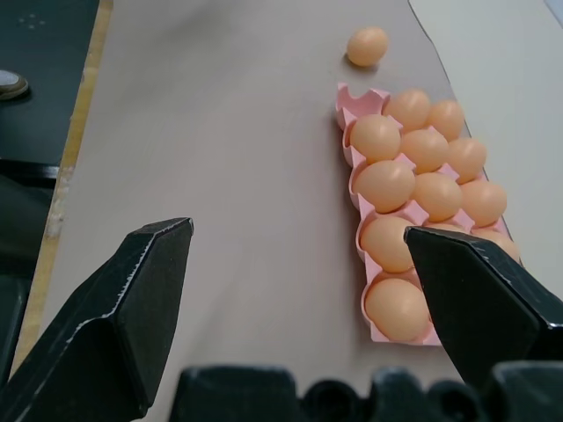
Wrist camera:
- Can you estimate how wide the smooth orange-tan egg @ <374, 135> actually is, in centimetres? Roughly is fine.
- 4 cm
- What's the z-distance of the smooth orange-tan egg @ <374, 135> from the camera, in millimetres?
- 287 mm
